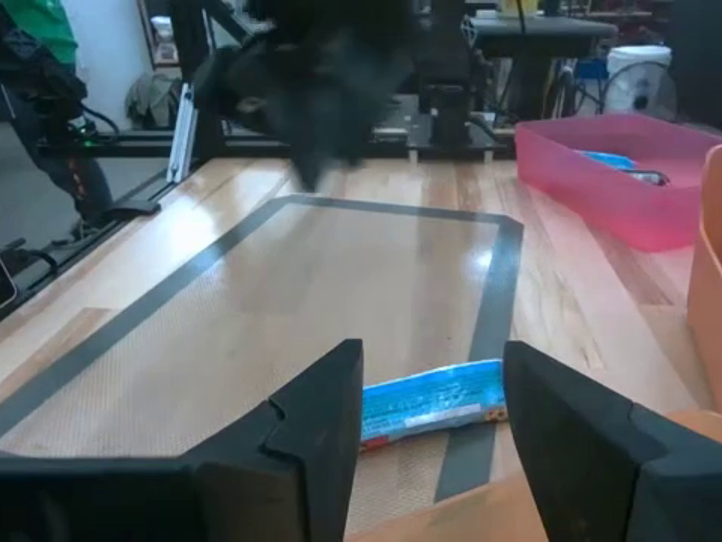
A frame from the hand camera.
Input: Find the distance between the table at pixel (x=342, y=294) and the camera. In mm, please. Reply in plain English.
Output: Along the camera's viewing axis, the table at pixel (x=342, y=294) is 410 mm out.
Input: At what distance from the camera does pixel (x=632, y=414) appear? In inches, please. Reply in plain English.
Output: Pixel (x=632, y=414) has a depth from the camera of 2.6 in.
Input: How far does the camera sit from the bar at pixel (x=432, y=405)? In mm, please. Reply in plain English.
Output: From the lens, the bar at pixel (x=432, y=405) is about 270 mm away.
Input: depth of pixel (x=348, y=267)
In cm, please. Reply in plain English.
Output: From where the picture was taken, pixel (x=348, y=267) is about 45.3 cm away.
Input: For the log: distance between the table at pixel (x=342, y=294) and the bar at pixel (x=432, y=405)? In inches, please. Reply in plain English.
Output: Going straight from the table at pixel (x=342, y=294) to the bar at pixel (x=432, y=405) covers 6.3 in.
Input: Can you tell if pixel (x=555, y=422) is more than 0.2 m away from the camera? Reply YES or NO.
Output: NO.
